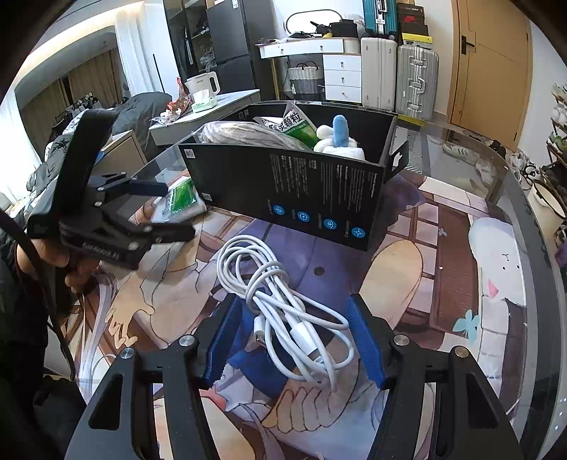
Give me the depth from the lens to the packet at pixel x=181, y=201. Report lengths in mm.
211 mm
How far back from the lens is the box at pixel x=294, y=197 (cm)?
16 cm
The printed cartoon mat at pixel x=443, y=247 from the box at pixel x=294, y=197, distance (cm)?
13 cm
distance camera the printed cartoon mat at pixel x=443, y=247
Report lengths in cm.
16 cm
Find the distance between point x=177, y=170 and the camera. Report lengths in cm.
30 cm
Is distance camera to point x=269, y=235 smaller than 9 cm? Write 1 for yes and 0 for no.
0
